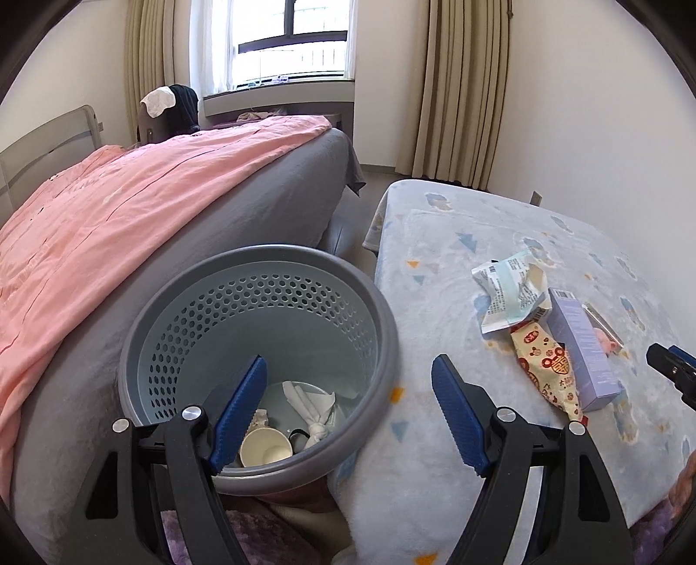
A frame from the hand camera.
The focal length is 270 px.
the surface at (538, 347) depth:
8.0 in.
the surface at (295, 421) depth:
15.5 in.
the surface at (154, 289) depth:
10.1 in.
